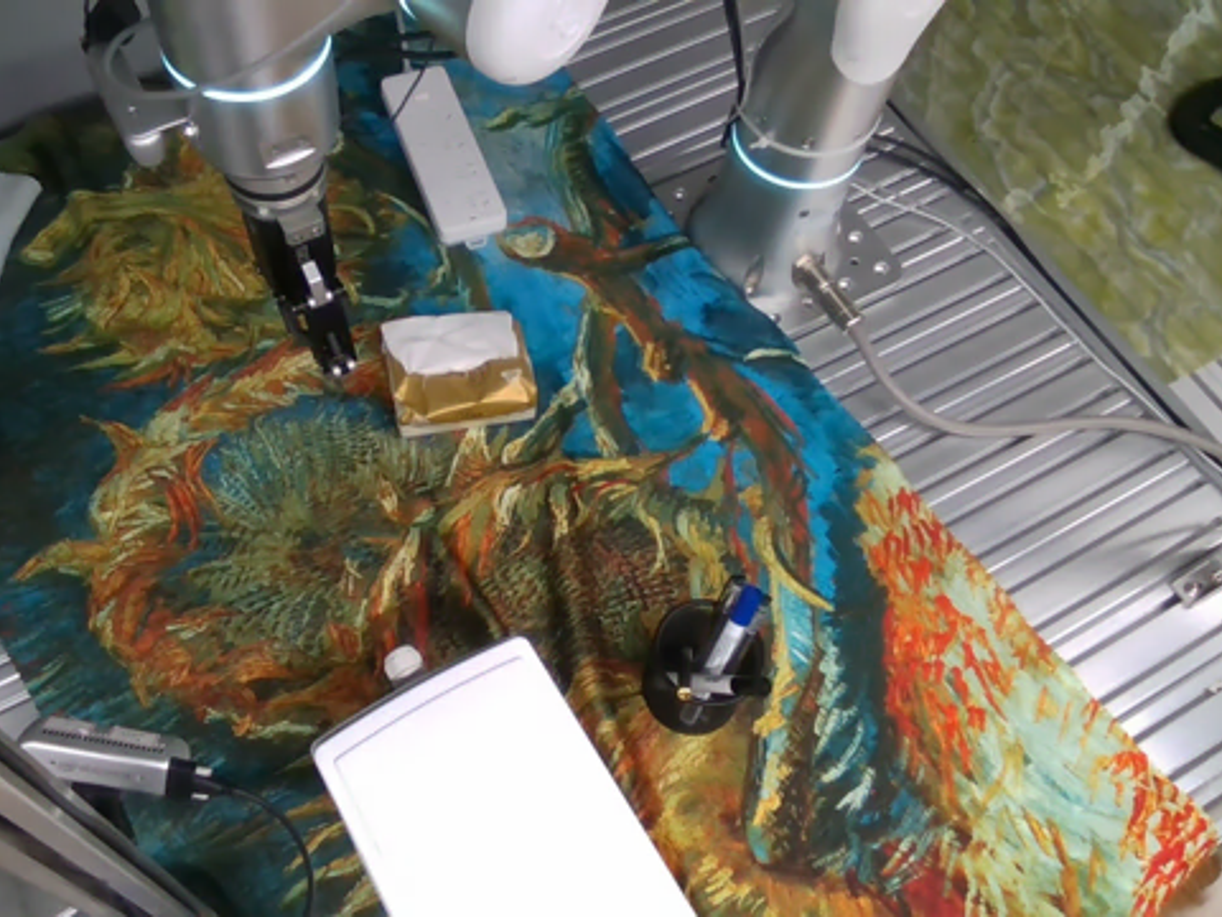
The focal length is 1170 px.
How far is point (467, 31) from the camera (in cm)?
62.8
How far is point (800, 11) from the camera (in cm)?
94.0
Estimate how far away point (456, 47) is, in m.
0.649
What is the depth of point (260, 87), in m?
0.674
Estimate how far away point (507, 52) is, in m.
0.629
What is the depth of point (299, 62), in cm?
67.5
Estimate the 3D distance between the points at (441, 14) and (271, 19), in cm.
9.3
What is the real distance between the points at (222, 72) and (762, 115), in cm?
54.8
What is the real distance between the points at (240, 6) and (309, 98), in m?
0.088
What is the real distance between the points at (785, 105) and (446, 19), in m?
0.470
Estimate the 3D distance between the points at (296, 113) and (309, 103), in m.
0.010
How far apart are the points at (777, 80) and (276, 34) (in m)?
0.513
